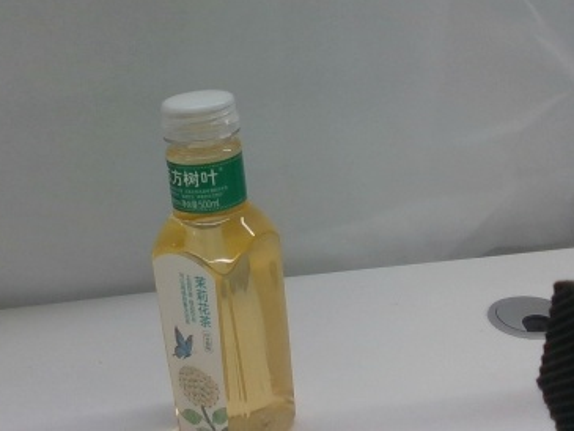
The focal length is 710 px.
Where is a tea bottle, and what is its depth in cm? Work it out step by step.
Location: (220, 335)
Edge pixels: (152, 269), (281, 257)
Apparent size = sqrt((281 - 152)^2 + (269 - 257)^2) = 130 px
True size ≈ 6.9 cm
Distance = focal length * true size / apparent size = 710 * 6.9 / 130 = 37.7 cm
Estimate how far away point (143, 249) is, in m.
0.618
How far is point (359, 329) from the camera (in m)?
0.513
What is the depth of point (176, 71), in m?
0.568
